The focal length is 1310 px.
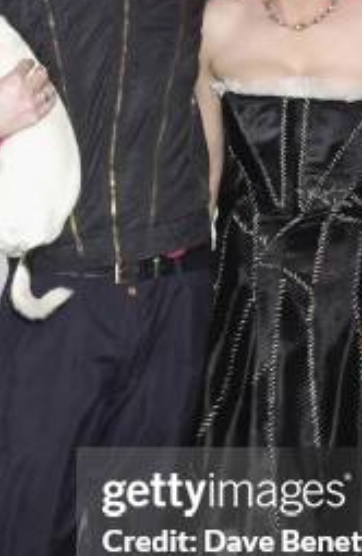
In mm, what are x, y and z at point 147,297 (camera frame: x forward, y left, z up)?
(2475, 64, -37)

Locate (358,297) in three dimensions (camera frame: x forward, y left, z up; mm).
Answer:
(2542, -345, -38)

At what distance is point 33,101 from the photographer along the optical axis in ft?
7.34

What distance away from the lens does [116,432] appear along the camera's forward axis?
256 cm

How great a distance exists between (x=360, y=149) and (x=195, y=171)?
32 centimetres

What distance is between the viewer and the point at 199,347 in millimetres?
2579

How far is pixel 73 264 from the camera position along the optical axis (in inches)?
95.3

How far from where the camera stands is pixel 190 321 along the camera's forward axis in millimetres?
2546

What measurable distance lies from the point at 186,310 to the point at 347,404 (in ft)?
1.20

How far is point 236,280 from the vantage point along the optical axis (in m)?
2.58

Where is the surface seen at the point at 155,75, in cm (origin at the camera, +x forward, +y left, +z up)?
(241, 5, 37)

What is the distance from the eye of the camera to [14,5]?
238cm

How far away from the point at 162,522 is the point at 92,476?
0.23 metres

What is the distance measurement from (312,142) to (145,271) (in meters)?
0.40

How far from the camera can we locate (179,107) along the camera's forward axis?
96.9 inches

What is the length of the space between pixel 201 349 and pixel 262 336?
0.13 m

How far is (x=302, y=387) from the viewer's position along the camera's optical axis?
8.36 feet

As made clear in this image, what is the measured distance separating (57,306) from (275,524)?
2.11 feet
